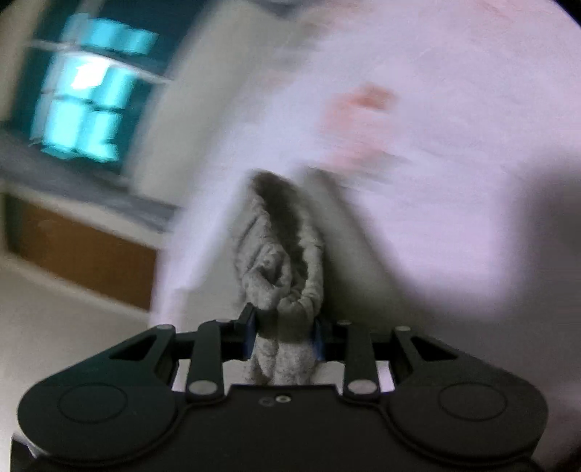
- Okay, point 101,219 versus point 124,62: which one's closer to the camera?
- point 124,62
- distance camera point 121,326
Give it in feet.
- ~7.2 ft
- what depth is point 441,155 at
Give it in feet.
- ~0.5 ft
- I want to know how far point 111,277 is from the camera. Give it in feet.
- ~6.9 ft
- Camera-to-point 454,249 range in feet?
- ~0.4 ft
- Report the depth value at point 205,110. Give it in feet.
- ~5.1 ft
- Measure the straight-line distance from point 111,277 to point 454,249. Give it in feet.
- ~8.6 ft
